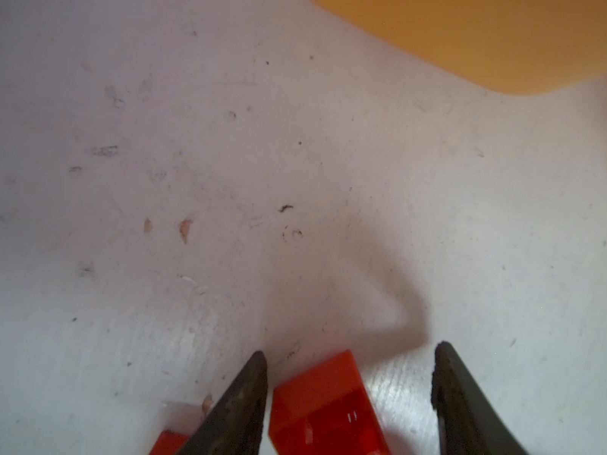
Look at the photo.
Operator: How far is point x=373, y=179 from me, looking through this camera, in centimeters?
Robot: roughly 9.3 centimeters
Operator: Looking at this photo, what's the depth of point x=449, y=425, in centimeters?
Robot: roughly 7.4 centimeters
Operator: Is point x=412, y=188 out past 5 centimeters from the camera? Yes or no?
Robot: yes
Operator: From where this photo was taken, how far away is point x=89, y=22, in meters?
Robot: roughly 0.089 meters
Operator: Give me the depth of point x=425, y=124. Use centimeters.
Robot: roughly 9.1 centimeters
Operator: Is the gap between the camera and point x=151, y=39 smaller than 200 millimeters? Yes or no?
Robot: yes
